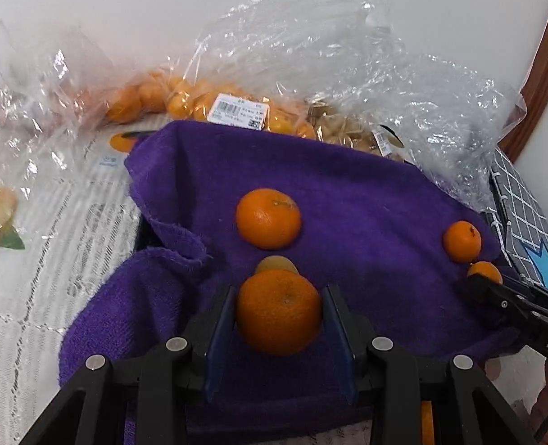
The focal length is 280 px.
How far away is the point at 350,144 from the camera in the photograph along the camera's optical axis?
29.2cm

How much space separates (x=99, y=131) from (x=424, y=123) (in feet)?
1.225

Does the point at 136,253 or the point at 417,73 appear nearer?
the point at 136,253

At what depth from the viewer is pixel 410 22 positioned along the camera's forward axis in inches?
12.30

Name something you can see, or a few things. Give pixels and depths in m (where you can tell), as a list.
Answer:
- purple towel (350,188): 0.263 m
- tablecloth (13,268)
- larger orange (268,217): 0.165 m
- small yellowish fruit (276,263)

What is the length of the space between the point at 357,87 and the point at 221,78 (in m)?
0.166

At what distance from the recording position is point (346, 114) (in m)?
0.305

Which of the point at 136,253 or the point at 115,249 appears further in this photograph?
the point at 115,249

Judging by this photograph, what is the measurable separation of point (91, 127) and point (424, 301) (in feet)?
1.038

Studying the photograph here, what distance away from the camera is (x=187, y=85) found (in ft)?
0.880

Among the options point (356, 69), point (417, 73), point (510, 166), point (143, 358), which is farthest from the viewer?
point (510, 166)

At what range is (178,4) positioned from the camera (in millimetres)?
257

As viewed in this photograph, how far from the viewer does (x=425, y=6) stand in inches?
11.44

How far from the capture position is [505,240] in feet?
0.892

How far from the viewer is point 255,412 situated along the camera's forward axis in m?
0.084

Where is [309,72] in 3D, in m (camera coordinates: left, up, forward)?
(-0.043, 0.185, 0.304)

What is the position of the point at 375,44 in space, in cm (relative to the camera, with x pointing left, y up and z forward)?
(-13.7, 24.1, 30.0)

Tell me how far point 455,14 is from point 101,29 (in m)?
0.556
